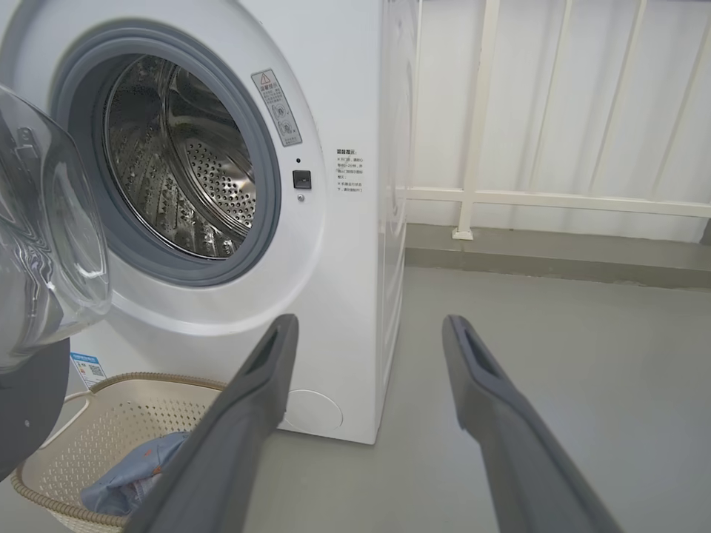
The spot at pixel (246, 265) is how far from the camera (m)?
0.503 meters
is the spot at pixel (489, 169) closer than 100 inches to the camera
yes
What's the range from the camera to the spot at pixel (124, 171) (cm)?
54.0 centimeters
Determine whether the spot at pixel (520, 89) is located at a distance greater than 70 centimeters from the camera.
yes
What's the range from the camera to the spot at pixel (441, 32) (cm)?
105.7 centimeters
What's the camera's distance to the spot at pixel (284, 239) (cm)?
46.9 centimeters
